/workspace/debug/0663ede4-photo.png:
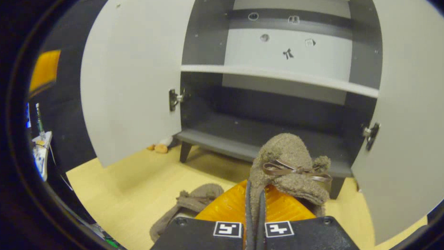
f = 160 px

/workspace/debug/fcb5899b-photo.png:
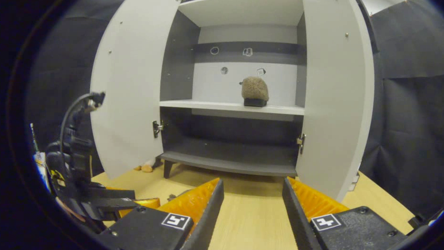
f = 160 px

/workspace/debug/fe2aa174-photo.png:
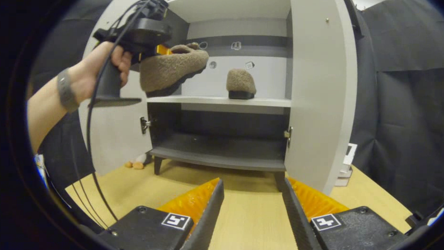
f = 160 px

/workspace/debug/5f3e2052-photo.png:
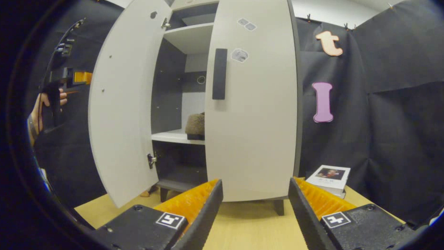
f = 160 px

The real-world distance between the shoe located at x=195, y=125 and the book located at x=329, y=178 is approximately 58 cm.
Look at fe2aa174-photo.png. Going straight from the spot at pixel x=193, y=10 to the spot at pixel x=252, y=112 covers 59 cm.
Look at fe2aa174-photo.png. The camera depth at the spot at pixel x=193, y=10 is 47 cm.
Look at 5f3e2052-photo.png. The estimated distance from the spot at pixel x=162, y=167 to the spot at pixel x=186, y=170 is 11 cm.
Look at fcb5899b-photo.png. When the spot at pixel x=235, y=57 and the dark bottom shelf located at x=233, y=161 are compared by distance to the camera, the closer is the dark bottom shelf located at x=233, y=161.
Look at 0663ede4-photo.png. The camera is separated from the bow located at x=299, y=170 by 12 cm.
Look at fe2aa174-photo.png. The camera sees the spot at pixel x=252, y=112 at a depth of 62 cm.
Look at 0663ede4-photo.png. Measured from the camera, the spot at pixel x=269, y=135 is 40 cm away.
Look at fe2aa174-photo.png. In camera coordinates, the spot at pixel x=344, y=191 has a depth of 34 cm.
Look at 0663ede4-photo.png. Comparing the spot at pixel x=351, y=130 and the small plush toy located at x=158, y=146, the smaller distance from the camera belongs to the spot at pixel x=351, y=130.
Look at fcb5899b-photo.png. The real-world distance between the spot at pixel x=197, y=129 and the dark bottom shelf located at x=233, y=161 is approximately 34 cm.
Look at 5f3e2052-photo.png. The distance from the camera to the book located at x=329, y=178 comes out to 49 cm.
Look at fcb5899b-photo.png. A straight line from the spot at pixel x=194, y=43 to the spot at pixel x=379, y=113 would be 124 cm long.
